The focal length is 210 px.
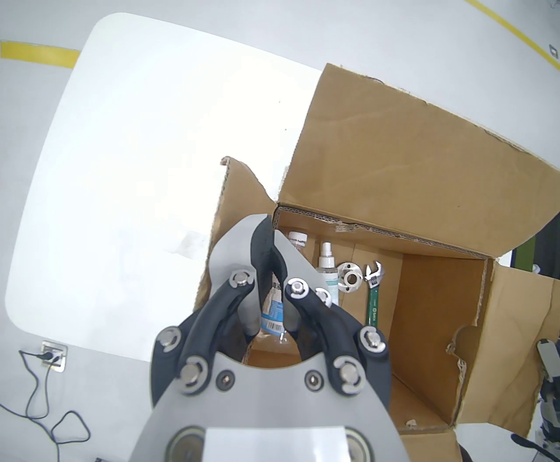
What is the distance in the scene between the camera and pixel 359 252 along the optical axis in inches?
14.27

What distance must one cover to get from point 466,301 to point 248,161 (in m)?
0.395

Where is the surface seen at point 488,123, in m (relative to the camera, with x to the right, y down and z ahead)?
(1.457, -0.734, 1.275)

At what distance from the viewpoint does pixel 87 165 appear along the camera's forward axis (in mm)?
330

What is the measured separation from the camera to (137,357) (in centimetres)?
33.5

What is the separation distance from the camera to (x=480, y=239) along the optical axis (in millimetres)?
222

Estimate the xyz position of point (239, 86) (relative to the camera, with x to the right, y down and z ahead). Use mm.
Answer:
(-59, -265, 371)

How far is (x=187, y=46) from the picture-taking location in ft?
1.173

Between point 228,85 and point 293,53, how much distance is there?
0.957 metres

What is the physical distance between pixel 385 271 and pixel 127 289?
0.445 meters

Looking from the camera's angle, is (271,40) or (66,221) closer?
(66,221)

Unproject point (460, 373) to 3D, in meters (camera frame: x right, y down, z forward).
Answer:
(0.257, 0.193, 0.262)

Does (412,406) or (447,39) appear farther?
(447,39)

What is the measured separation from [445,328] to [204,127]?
50.1 cm

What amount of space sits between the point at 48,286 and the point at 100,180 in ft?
0.632

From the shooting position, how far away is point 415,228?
217 mm

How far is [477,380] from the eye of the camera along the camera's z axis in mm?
250

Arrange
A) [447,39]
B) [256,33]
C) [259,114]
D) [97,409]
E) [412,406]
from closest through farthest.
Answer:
[412,406], [259,114], [97,409], [256,33], [447,39]

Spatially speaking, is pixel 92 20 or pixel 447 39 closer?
pixel 92 20

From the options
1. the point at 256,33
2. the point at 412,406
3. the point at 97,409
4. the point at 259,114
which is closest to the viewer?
the point at 412,406

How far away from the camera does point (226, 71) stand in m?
0.368

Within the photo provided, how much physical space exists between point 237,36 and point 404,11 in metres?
1.110

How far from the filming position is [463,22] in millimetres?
1270
